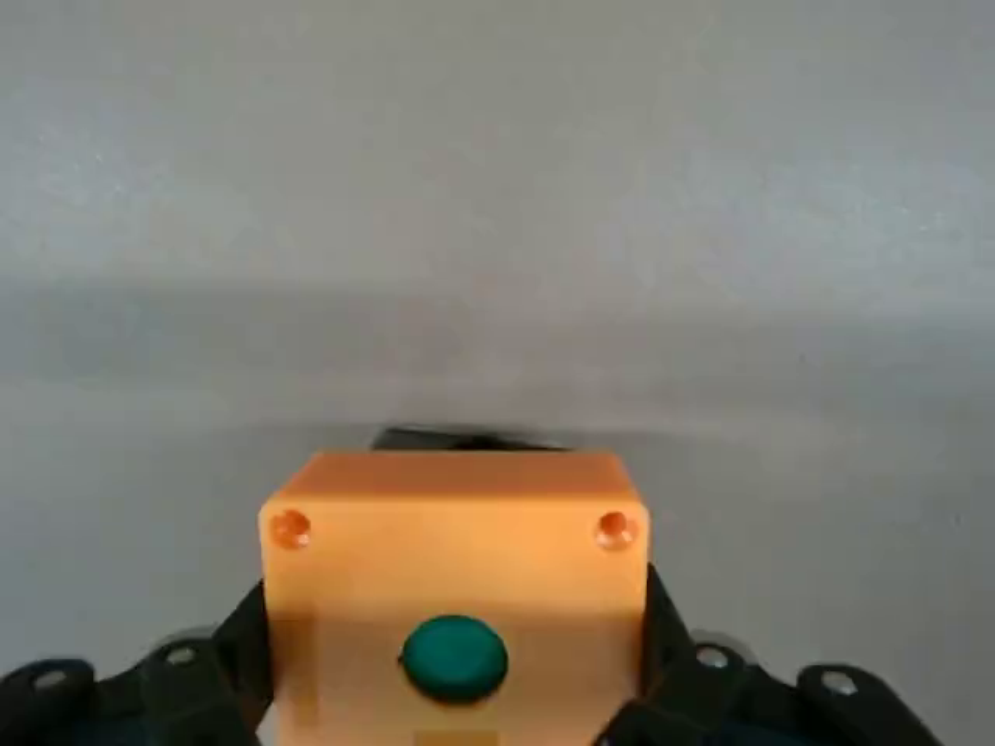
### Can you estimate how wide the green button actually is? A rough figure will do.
2cm.

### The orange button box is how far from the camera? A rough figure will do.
12cm.

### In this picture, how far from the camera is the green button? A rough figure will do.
12cm.

